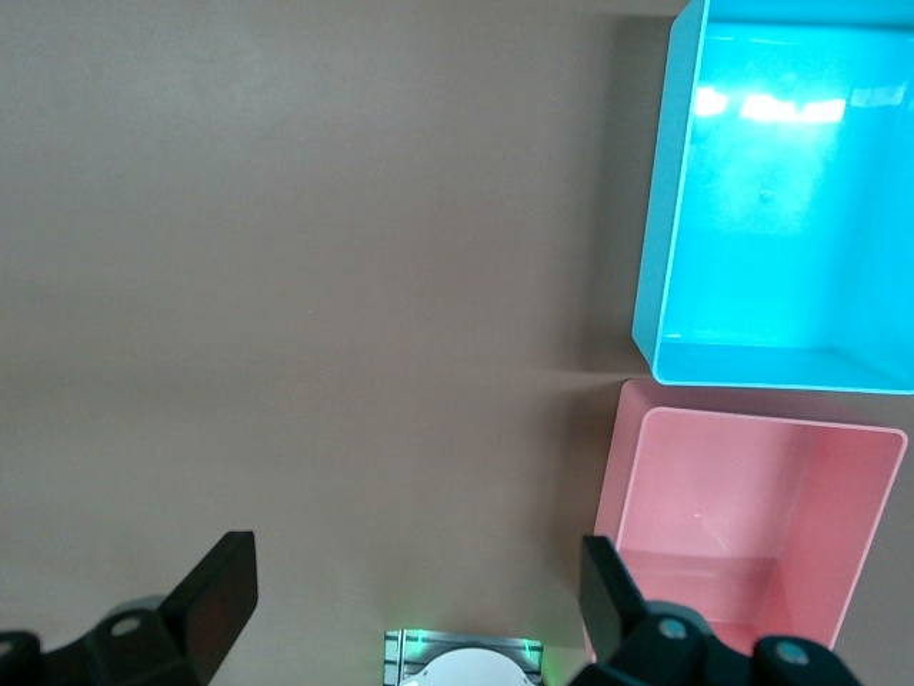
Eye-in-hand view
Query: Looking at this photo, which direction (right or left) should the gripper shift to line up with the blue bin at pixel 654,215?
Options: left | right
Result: right
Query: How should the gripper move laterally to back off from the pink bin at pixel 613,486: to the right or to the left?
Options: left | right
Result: left
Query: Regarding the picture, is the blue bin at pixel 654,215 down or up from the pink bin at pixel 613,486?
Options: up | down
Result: up
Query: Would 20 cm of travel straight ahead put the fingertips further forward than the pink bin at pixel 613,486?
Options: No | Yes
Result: No
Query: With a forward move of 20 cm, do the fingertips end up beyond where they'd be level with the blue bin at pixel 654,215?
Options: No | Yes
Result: No
